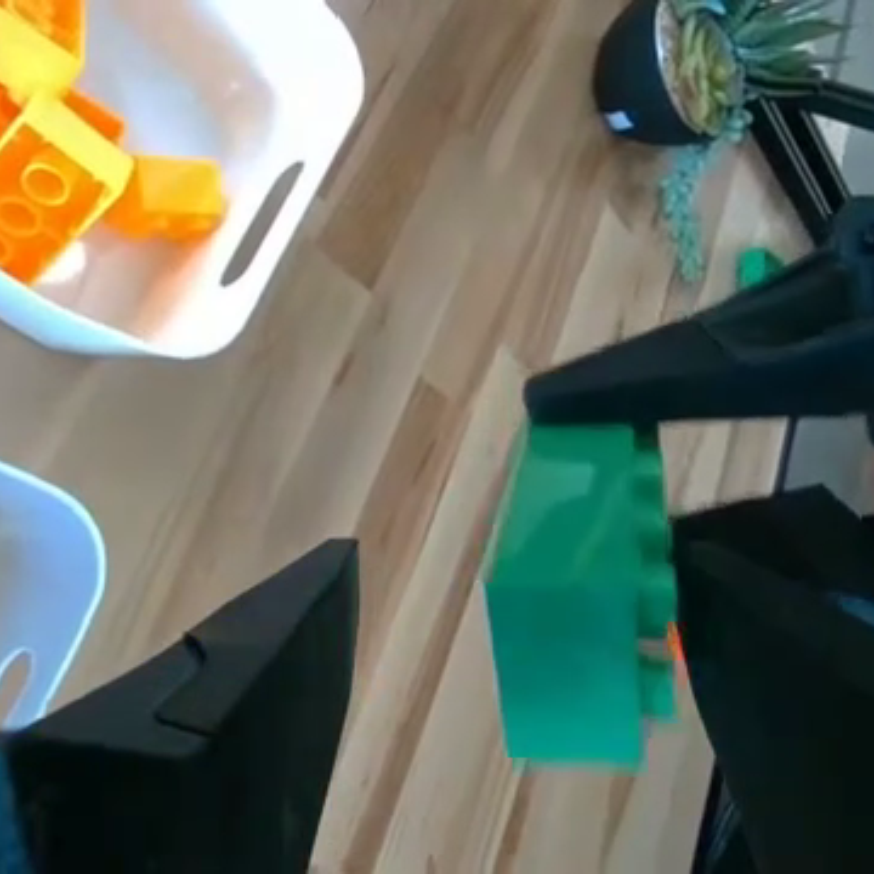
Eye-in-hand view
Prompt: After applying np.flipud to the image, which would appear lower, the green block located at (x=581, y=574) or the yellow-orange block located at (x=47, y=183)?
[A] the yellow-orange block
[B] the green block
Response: A

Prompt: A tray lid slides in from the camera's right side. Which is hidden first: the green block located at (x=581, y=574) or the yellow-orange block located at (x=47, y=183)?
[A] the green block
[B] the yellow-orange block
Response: A

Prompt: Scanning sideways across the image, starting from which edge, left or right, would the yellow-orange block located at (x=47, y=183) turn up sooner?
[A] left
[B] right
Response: A

